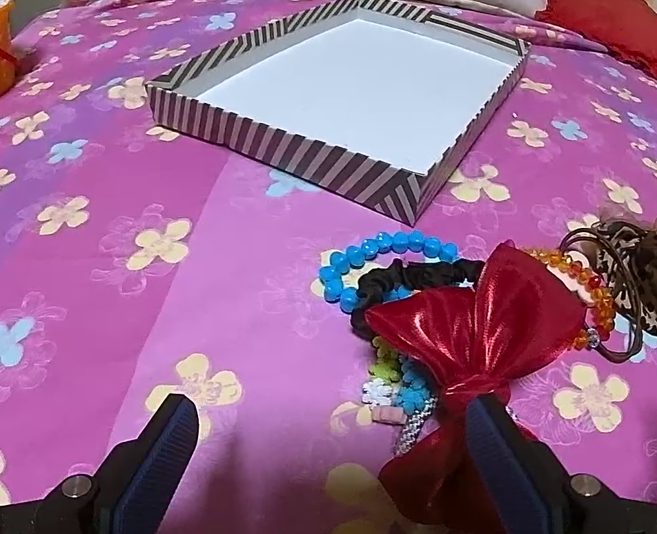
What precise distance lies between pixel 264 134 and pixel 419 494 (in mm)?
206

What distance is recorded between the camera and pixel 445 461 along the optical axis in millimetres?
125

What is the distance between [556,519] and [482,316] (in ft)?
0.297

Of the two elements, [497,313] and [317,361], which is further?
[317,361]

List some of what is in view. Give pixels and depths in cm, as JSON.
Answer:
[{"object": "striped box", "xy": [285, 148], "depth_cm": 24.3}]

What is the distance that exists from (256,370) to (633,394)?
0.185 meters

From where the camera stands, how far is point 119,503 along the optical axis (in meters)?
0.065

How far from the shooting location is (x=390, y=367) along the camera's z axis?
17.3cm

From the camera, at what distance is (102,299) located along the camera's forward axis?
0.200 metres

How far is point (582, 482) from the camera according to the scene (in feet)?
0.222

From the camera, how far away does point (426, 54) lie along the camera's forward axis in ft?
1.344

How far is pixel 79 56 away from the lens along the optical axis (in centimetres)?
45.1

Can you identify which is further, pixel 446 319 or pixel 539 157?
pixel 539 157

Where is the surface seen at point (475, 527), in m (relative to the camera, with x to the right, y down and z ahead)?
(0.051, 0.089, 0.121)

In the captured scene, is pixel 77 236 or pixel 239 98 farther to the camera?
pixel 239 98

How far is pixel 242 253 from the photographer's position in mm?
221

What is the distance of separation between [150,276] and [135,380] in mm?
61

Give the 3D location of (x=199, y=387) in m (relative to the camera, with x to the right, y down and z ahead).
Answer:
(-0.055, 0.051, 0.170)
